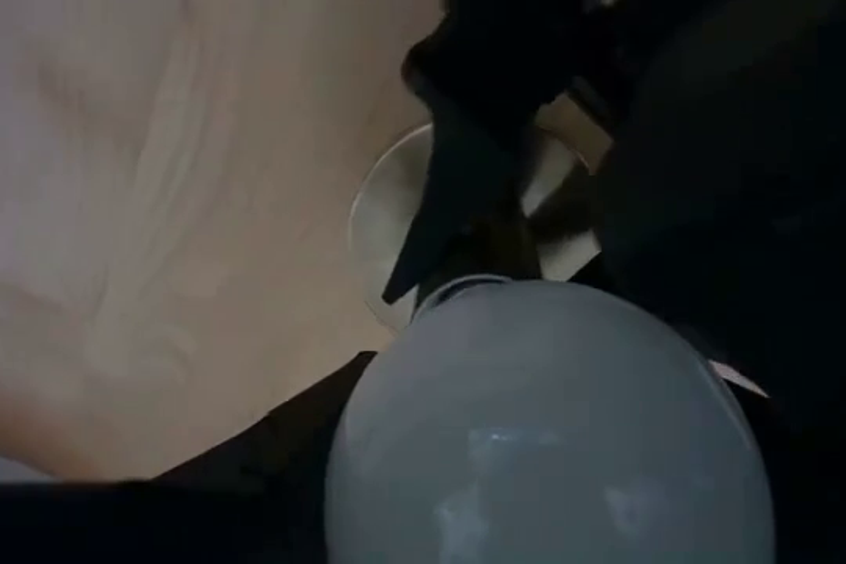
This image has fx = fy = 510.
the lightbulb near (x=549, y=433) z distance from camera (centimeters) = 7
